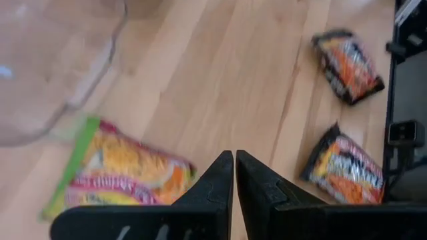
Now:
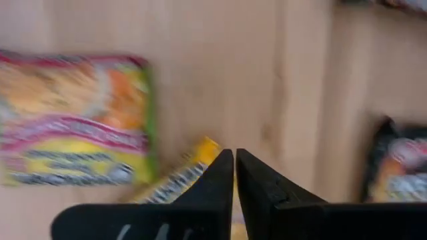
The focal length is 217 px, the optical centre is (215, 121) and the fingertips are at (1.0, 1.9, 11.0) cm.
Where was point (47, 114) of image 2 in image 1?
[124, 175]
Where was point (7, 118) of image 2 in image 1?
[95, 166]
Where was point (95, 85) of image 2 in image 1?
[164, 171]
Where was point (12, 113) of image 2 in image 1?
[101, 166]
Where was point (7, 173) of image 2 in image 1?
[61, 205]
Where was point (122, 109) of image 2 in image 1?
[171, 191]
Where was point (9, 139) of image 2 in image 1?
[83, 180]
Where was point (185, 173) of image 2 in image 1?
out of view
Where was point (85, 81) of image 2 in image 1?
[160, 166]
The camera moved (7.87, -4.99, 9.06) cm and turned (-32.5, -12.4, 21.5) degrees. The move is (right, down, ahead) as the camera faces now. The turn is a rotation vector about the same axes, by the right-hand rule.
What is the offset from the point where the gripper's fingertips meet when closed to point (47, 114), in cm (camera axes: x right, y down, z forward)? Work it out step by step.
Match in image 1: (124, 175)
Lens distortion: small
Without the rotation = (124, 175) rotated by (32.5, 12.4, -21.5) degrees = (177, 71)
Disparity in x = 177 − 47 = 130 px
Pixels from centre = 177 − 215 = -38 px
Depth = (focal length × move right − pixels from centre × move ahead) ÷ disparity = (217 × 7.87 − (-38) × 9.06) ÷ 130 = (1707.79 − (-344.28)) ÷ 130 = 2052.07 ÷ 130 = 15.8 cm
Right of the camera ≈ -12.4 cm
Down from the camera ≈ -0.5 cm
From the fingertips = (right, down, depth) − fingertips = (-12.4, -0.5, 15.8) − (1.0, 1.9, 11.0) = (-13.4, -2.4, 4.8) cm
Between the fingers? no
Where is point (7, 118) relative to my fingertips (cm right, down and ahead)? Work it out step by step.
Match in image 1: (95, 166)
Lens distortion: small
Without the rotation = (95, 166) rotated by (32.5, 12.4, -21.5) degrees = (151, 73)
Disparity in x = 151 − 7 = 144 px
Pixels from centre = 151 − 215 = -64 px
Depth = (focal length × move right − pixels from centre × move ahead) ÷ disparity = (217 × 7.87 − (-64) × 9.06) ÷ 144 = (1707.79 − (-579.84)) ÷ 144 = 2287.63 ÷ 144 = 15.9 cm
Right of the camera ≈ -15.5 cm
Down from the camera ≈ -0.2 cm
From the fingertips = (right, down, depth) − fingertips = (-15.5, -0.2, 15.9) − (1.0, 1.9, 11.0) = (-16.5, -2.1, 4.9) cm
Between the fingers? no
